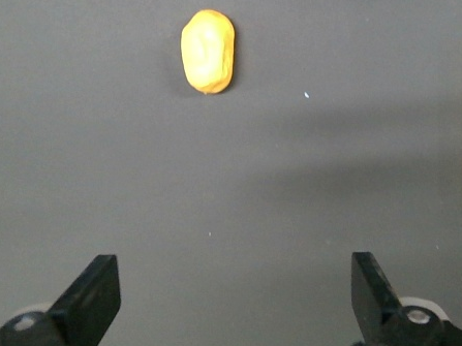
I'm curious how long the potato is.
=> 9.3 cm
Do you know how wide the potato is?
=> 5.9 cm
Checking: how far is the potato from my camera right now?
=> 43.7 cm
